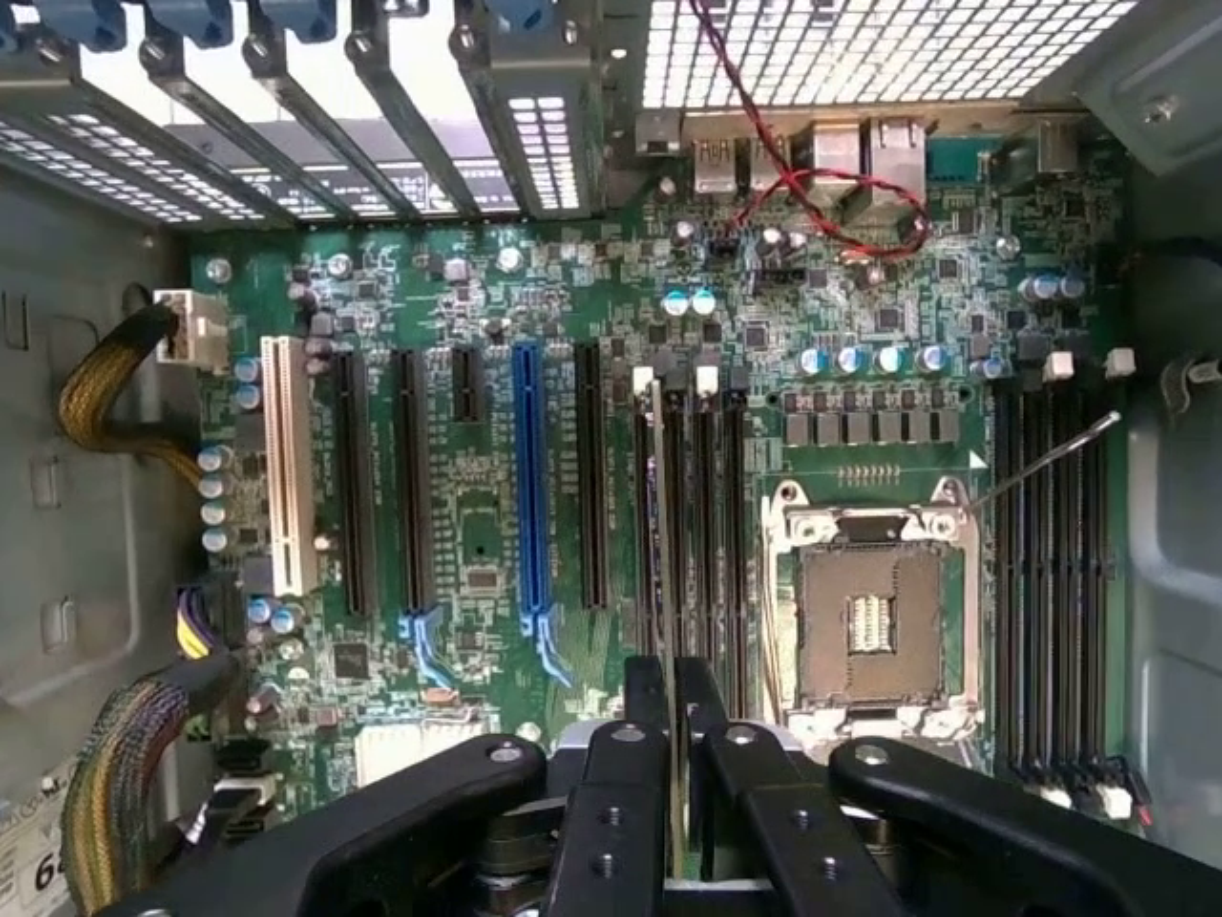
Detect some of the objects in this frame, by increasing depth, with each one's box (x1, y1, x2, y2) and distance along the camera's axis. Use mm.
- braided cable bundle: [61, 653, 241, 915]; 183 mm
- braided cable bundle: [57, 285, 200, 487]; 191 mm
- white PCI slot: [260, 336, 319, 596]; 245 mm
- black RAM slot: [393, 350, 437, 613]; 251 mm
- black RAM slot: [575, 344, 609, 609]; 252 mm
- blue expansion slot: [512, 342, 571, 686]; 252 mm
- green motherboard: [193, 139, 1127, 816]; 252 mm
- black RAM slot: [453, 346, 485, 422]; 252 mm
- black RAM slot: [332, 353, 378, 617]; 253 mm
- black expansion slot: [1022, 390, 1052, 779]; 254 mm
- black RAM slot: [722, 390, 750, 718]; 256 mm
- black RAM slot: [1081, 395, 1107, 764]; 256 mm
- black RAM slot: [691, 399, 720, 661]; 257 mm
- black RAM slot: [661, 388, 693, 655]; 258 mm
- black RAM slot: [632, 405, 657, 655]; 261 mm
- black RAM slot: [995, 384, 1023, 774]; 262 mm
- black RAM slot: [1052, 386, 1083, 774]; 262 mm

